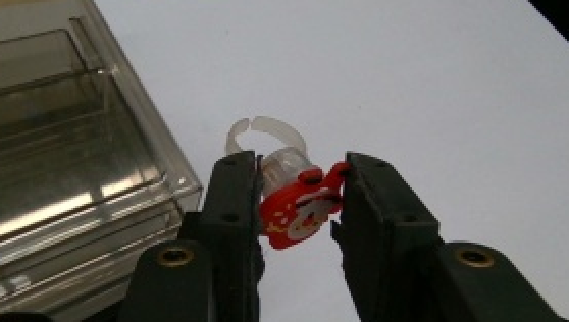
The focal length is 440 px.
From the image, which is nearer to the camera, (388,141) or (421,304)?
(421,304)

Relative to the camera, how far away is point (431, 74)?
398mm

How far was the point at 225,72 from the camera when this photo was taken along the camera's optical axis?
328mm

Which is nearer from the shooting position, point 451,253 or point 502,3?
point 451,253

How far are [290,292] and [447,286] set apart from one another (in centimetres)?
19.2

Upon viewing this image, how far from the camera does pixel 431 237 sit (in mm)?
80

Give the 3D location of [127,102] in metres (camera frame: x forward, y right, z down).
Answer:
(0.179, -0.064, -0.023)

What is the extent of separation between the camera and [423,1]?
0.456 meters

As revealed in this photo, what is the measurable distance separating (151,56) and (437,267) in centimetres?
28.6

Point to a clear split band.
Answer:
(294, 206)

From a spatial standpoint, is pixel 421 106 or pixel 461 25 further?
pixel 461 25

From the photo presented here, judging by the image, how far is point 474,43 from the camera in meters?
0.443

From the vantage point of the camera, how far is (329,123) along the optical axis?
0.332 m

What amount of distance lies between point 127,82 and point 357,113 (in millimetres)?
204

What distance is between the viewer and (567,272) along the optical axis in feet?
1.059

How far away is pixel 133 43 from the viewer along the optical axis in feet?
1.040

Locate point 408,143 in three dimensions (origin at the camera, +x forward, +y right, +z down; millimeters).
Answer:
(345, 95, -13)

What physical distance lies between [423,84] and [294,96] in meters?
0.123
